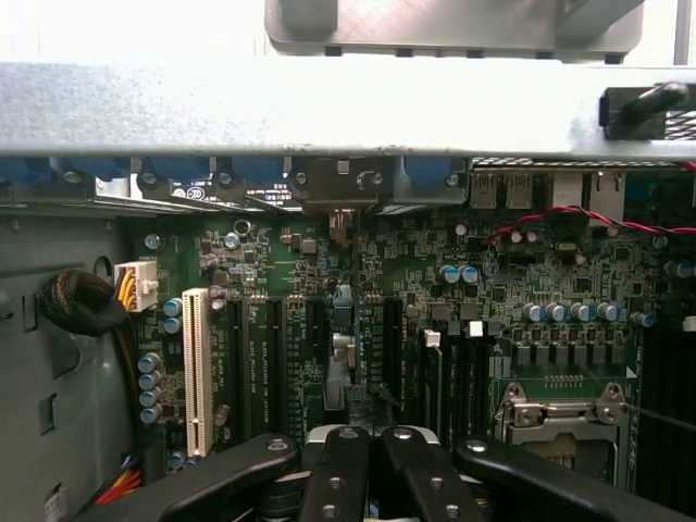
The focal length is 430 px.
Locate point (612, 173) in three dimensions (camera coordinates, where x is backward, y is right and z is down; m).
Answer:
(-0.196, 0.123, -0.043)

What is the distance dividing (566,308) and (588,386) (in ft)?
0.153

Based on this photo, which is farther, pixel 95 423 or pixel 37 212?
pixel 95 423

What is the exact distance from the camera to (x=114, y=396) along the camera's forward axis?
216 millimetres

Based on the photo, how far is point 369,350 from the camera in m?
0.230

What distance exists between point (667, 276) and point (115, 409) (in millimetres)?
300

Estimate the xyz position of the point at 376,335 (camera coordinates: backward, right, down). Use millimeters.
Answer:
(-230, 16, 37)

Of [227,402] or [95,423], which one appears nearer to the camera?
[95,423]

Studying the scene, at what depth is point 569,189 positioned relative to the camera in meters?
0.198

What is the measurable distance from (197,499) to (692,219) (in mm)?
270

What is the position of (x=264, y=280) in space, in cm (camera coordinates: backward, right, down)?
(-22.6, -4.3, 0.7)

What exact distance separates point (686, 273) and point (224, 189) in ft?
0.798

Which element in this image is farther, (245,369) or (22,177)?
(245,369)

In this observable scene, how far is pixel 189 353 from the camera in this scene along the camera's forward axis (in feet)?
0.712

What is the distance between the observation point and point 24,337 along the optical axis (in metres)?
0.156

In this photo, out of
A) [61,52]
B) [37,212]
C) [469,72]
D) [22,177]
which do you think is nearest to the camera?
[469,72]

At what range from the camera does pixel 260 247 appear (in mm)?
225

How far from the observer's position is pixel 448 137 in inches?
2.95

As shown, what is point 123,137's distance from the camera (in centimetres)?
7.4

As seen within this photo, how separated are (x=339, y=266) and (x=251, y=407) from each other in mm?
90

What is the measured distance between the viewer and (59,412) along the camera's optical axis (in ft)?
0.576

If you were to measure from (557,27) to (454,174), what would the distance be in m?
0.180

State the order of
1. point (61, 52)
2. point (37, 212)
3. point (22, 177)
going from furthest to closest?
point (61, 52)
point (37, 212)
point (22, 177)
